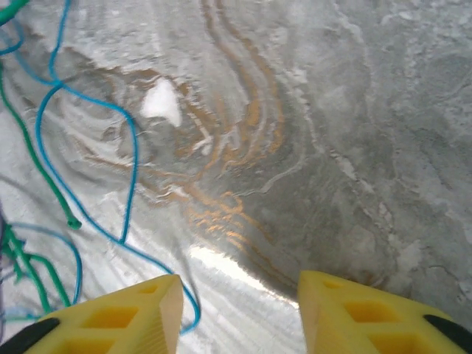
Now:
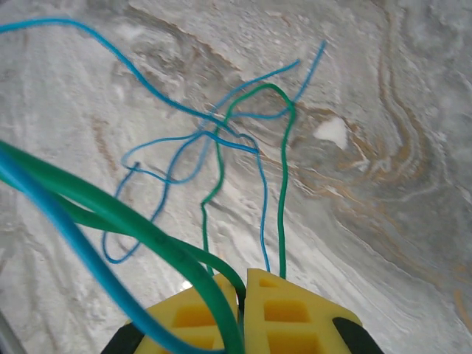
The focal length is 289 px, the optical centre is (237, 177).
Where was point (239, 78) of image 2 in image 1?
[44, 50]
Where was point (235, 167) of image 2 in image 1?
[71, 178]
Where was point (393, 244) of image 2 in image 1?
[263, 257]
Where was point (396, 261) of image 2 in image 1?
[270, 280]
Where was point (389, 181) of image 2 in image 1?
[242, 163]
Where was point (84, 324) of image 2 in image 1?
out of view
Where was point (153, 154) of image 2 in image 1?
out of view
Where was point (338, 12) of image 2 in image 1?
out of view
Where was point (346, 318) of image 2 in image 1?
on the gripper
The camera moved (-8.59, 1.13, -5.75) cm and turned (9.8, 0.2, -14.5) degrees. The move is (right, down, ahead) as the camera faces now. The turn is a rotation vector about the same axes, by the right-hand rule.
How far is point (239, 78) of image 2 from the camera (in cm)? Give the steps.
Same point in image 1: (44, 50)
Lens distortion: small
Corrected for the turn = (44, 50) rotated by (-9.8, -0.2, 14.5) degrees = (85, 64)
Parallax in x = 85 - 239 = -154 px
Pixels from centre = 85 - 237 = -152 px
Depth = (focal length * move right - pixels from centre * move ahead) / parallax = (289 * (-8.59) - (-152) * (-5.75)) / (-154) = (-2482.51 - 874) / (-154) = -3356.51 / (-154) = 21.8 cm
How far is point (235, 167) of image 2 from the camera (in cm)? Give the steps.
Same point in image 1: (71, 178)
Lens distortion: small
Corrected for the turn = (71, 178) rotated by (-9.8, -0.2, 14.5) degrees = (68, 185)
Parallax in x = 68 - 235 = -167 px
Pixels from centre = 68 - 237 = -169 px
Depth = (focal length * move right - pixels from centre * move ahead) / parallax = (289 * (-8.59) - (-169) * (-5.75)) / (-167) = (-2482.51 - 971.75) / (-167) = -3454.26 / (-167) = 20.7 cm
